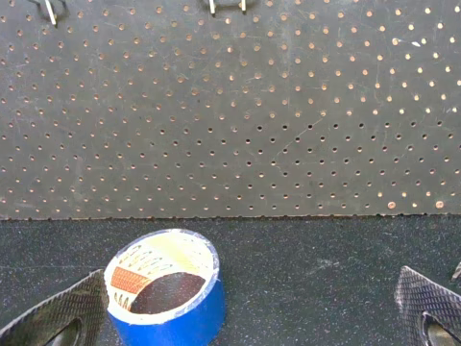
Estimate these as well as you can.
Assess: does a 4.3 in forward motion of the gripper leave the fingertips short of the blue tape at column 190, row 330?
Nope.

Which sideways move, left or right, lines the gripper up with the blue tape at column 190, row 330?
left

